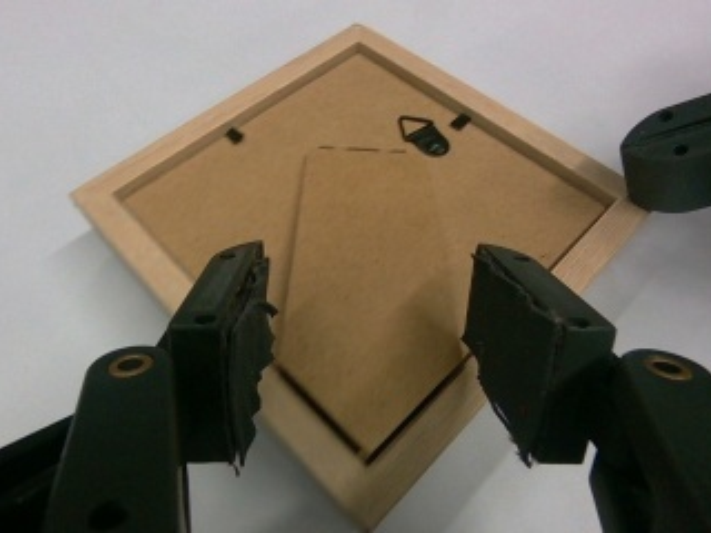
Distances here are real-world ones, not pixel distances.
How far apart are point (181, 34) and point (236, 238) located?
0.15 meters

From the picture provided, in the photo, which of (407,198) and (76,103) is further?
(76,103)

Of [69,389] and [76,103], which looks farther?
[76,103]

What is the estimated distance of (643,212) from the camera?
5.42 inches

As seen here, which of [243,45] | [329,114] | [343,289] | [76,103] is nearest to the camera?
[343,289]

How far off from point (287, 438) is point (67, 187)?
136 mm

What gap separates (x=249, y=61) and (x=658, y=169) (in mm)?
169

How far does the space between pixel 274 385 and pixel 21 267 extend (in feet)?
0.38

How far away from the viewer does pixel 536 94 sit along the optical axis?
0.683 ft

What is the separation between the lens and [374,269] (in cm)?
12.4

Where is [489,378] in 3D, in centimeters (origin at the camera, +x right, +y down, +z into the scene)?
(2.4, 2.0, 9.0)

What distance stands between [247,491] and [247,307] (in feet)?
0.22

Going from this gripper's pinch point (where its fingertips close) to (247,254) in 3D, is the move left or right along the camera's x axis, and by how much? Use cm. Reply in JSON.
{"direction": "left", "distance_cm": 2.4}

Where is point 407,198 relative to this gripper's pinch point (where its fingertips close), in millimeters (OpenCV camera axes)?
(12, -27, 24)

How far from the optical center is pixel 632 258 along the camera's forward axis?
16.6cm

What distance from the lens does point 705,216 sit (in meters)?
0.18

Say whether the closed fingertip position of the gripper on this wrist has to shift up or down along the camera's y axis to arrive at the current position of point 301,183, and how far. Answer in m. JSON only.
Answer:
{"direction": "up", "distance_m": 0.032}

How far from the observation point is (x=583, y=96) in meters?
0.21

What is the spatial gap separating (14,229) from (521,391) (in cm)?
17.5

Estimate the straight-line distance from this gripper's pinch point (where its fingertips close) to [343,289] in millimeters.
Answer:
8

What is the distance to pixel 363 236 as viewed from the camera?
0.13 meters

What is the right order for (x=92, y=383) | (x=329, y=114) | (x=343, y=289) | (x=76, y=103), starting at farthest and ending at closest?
(x=76, y=103), (x=329, y=114), (x=343, y=289), (x=92, y=383)

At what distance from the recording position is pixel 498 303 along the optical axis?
3.37 inches

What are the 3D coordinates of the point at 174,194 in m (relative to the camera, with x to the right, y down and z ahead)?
(-0.054, -0.021, 0.140)

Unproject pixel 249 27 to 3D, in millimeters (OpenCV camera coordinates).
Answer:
(-51, -115, 229)

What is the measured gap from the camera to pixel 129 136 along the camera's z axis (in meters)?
0.19
